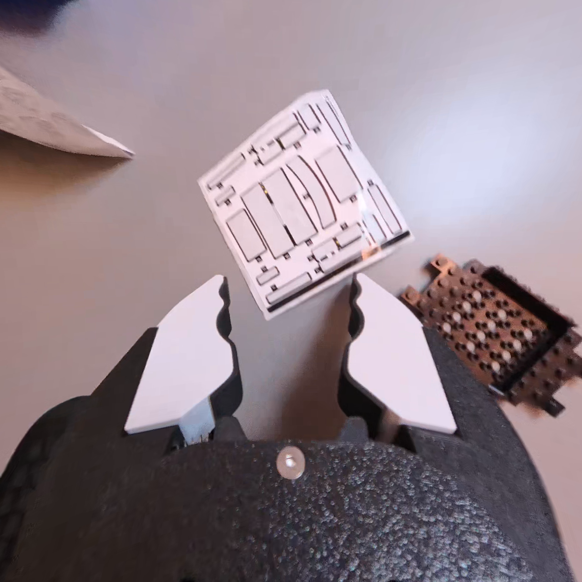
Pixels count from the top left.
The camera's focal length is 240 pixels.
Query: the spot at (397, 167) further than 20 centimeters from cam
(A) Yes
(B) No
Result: B
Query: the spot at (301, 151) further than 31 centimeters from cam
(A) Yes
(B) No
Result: B
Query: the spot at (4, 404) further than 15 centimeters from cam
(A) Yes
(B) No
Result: A
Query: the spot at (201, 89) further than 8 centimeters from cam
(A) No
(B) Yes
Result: B
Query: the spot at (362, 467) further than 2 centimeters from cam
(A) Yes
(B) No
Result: A
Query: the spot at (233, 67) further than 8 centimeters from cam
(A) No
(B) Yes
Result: B
